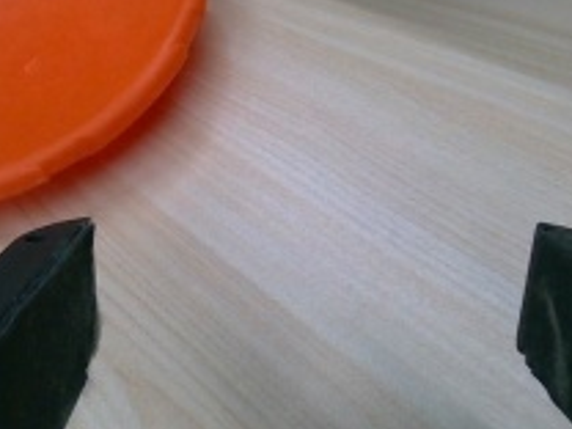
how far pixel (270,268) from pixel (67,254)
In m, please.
Approximately 0.083 metres
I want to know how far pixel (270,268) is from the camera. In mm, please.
Approximately 160 millimetres
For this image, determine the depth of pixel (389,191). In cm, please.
Approximately 16.7 centimetres
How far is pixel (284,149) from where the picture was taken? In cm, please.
Approximately 18.2 centimetres
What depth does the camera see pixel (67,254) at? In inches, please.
Approximately 3.2 inches
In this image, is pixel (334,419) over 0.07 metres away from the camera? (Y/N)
Y
